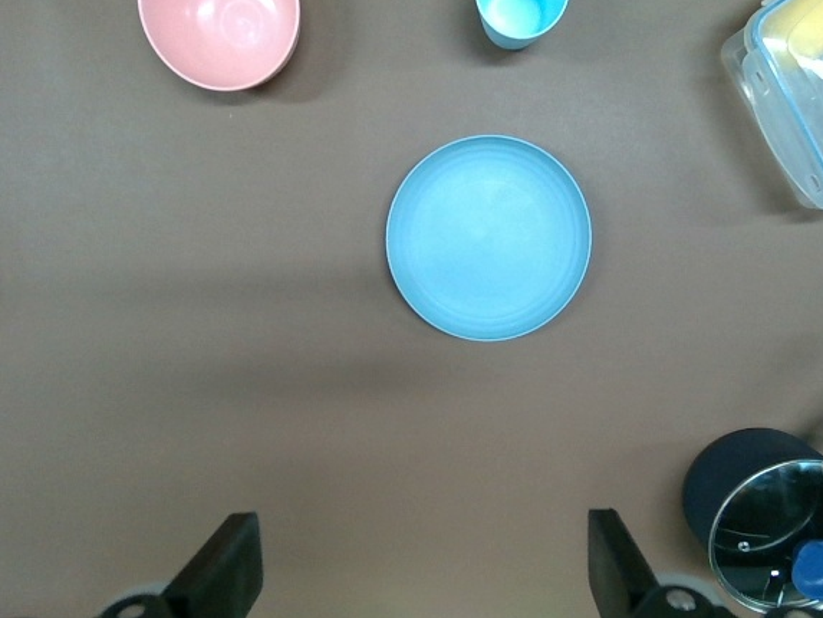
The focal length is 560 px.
Q1. Tell me if the blue plate located at (490, 220) would slide into a 400 millimetres opening without touching the sides.
A) Yes
B) No
A1. A) Yes

Q2. How far is the blue plate located at (490, 220) to the pink plate located at (221, 26)?
A) 308 millimetres
B) 206 millimetres
C) 138 millimetres
D) 461 millimetres
A2. A) 308 millimetres

